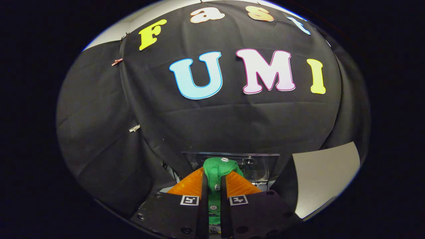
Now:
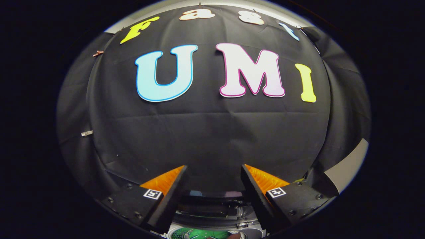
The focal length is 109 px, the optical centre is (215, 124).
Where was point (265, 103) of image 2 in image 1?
[278, 96]
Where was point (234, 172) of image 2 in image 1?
[255, 147]
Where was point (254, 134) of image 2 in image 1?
[269, 119]
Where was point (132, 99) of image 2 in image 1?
[176, 98]
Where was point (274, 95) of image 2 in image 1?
[285, 89]
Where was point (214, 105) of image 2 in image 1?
[239, 99]
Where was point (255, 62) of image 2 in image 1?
[270, 64]
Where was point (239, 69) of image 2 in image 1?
[256, 72]
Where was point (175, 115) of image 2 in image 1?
[213, 108]
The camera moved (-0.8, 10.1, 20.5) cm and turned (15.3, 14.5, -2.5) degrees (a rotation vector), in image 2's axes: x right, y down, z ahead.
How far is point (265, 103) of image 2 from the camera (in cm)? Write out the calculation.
Same point in image 1: (278, 96)
Lens distortion: too large to triangulate
Depth: about 47.1 cm
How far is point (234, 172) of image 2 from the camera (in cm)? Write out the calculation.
Same point in image 1: (255, 147)
Lens distortion: too large to triangulate
Depth: about 53.5 cm
